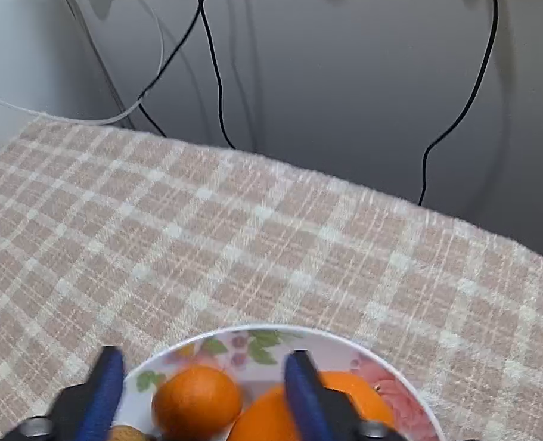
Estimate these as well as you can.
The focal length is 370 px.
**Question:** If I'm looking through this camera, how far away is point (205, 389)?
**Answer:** Approx. 13.1 cm

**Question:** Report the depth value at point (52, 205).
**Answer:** Approx. 28.5 cm

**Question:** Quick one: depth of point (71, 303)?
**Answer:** Approx. 22.2 cm

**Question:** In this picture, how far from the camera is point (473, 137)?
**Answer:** Approx. 32.8 cm

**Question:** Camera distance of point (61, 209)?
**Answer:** Approx. 28.0 cm

